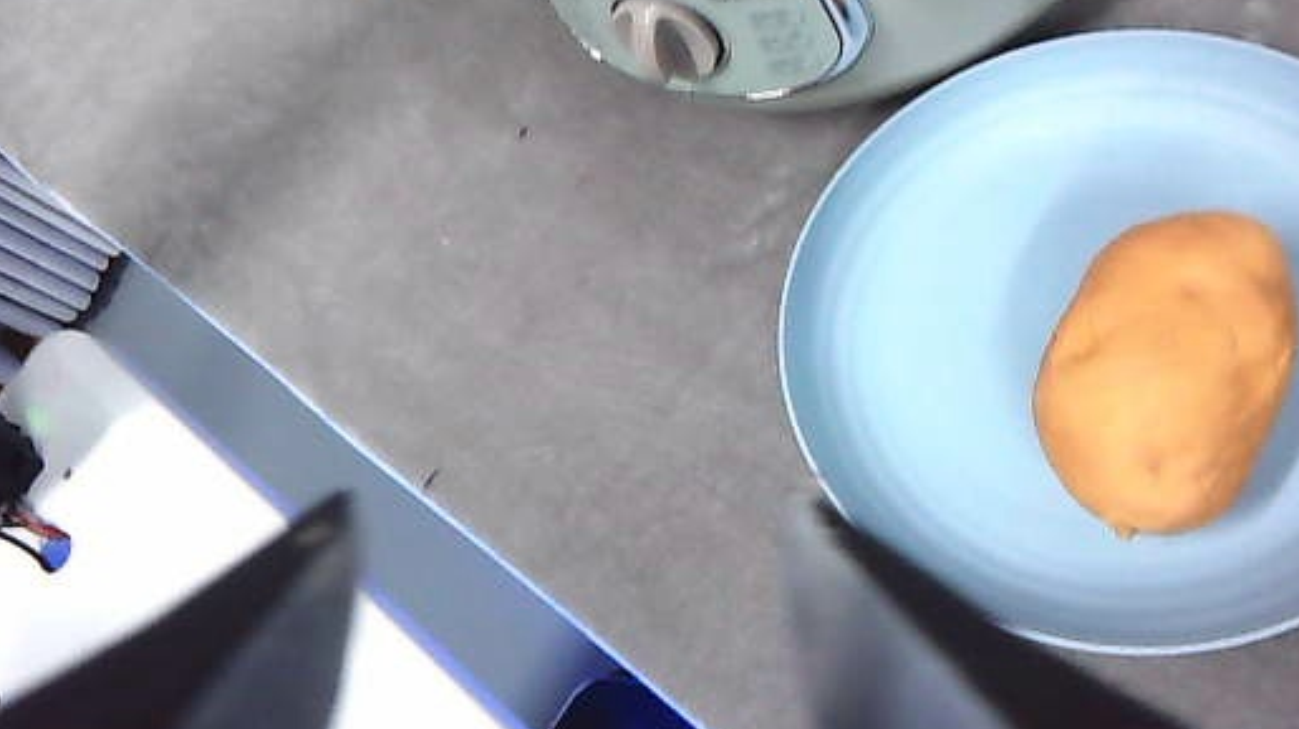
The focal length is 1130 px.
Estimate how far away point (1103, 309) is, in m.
0.32
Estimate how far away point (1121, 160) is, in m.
0.39
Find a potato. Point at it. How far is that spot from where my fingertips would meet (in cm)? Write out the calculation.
Where the fingertips would meet: at (574, 521), depth ≈ 13.4 cm
Potato: at (1171, 367), depth ≈ 30.5 cm
Ahead = object depth - fingertip depth = 30.5 - 13.4 = 17.1 cm
Right of the fingertips ≈ 15.9 cm
Down from the fingertips ≈ -0.8 cm
Straight-line distance = sqrt(ahead^2 + right^2 + down^2) = sqrt(17.1^2 + 15.9^2 + (-0.8)^2) = 23.4 cm
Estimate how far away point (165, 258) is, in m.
0.57
